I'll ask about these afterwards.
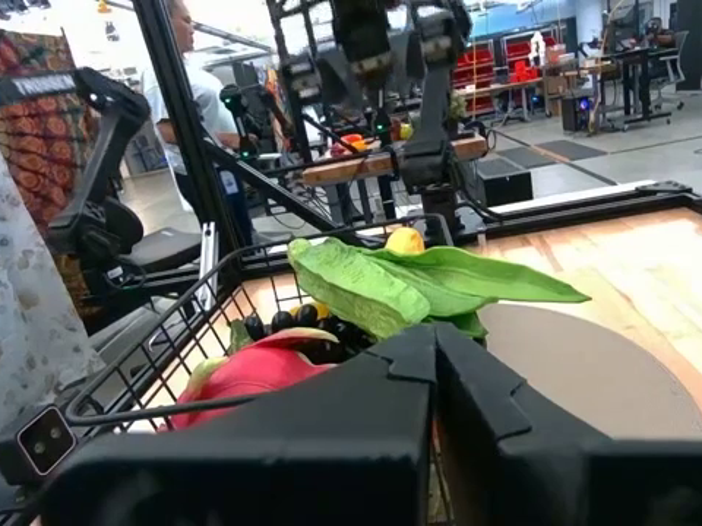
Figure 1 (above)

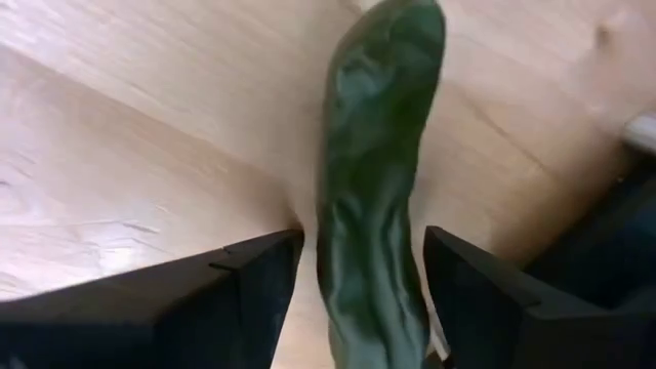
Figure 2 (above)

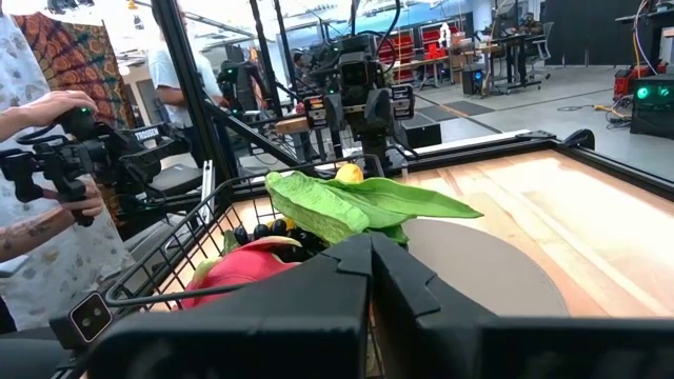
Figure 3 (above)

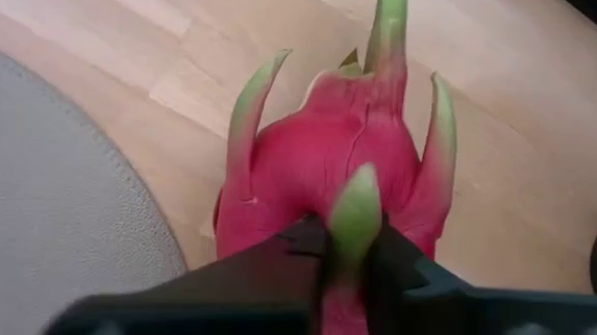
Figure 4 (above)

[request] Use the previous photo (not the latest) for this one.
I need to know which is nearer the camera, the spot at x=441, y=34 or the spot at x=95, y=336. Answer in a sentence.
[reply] The spot at x=95, y=336 is in front.
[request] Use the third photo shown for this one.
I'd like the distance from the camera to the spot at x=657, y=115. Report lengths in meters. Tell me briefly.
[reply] Roughly 2.936 meters from the viewpoint.
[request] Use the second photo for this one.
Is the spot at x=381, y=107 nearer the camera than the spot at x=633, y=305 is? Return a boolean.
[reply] True
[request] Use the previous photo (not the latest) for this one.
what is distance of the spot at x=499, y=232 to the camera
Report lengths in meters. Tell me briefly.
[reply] Looks like 0.453 meters.
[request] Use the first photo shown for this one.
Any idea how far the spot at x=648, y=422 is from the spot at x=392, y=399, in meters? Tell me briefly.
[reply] Around 0.308 meters.
